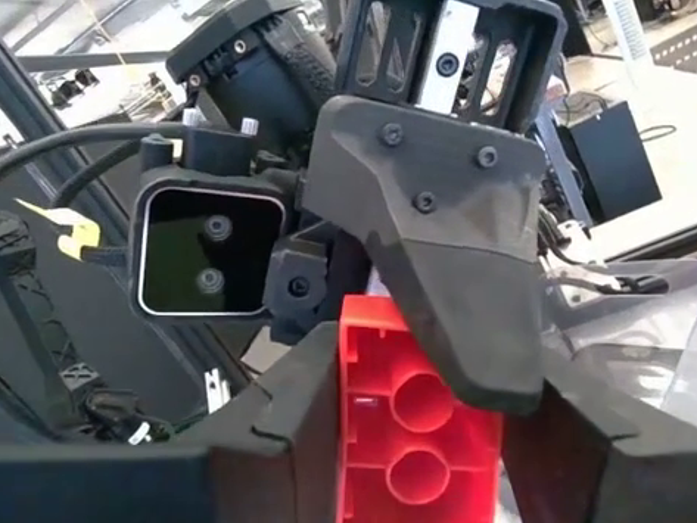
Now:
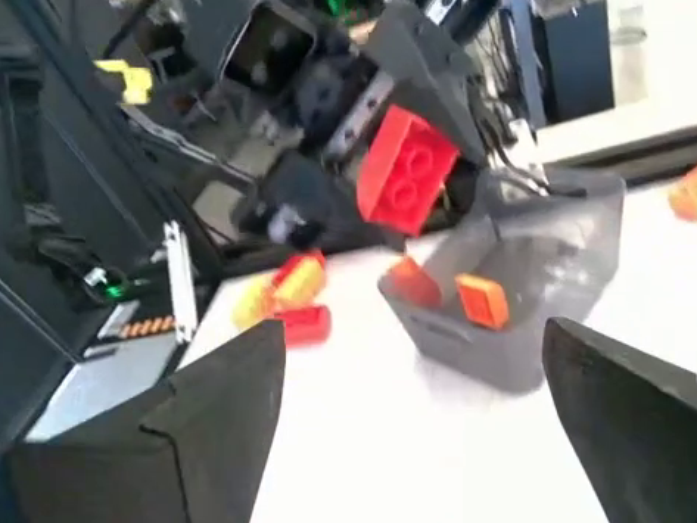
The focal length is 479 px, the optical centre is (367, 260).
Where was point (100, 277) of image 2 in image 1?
[143, 435]
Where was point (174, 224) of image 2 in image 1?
[215, 373]
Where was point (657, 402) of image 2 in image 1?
on the gripper
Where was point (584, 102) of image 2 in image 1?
[628, 197]
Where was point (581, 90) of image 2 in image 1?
[622, 186]
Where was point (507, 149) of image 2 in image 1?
[562, 249]
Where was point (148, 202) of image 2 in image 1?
[192, 353]
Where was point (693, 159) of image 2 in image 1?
out of view
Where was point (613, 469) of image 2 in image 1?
on the gripper
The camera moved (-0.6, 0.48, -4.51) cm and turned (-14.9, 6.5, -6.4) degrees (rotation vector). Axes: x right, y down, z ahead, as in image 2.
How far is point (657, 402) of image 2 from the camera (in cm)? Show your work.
Match in image 1: it moves with the camera, so can't triangulate
Depth ≈ 7.0 cm
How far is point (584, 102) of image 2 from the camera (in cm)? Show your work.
Match in image 1: (628, 197)
Lens distortion: small
Corrected for the turn = (628, 197) rotated by (14.9, -6.5, 6.4) degrees = (587, 98)
Shift in y = 98 − 102 = -4 px, too small to triangulate
Depth ≈ 197.3 cm
